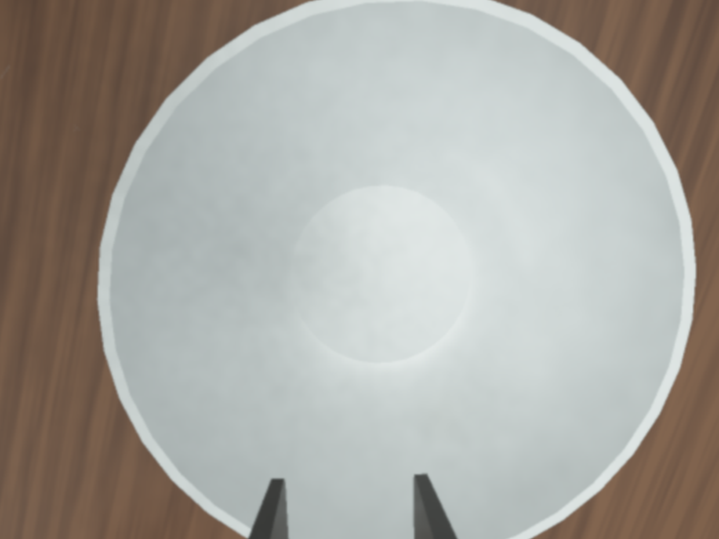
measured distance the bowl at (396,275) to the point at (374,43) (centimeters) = 7.9
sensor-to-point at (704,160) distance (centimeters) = 19.6
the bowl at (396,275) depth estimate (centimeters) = 19.1
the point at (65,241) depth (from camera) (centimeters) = 18.5
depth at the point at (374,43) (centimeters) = 14.5
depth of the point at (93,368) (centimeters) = 19.3
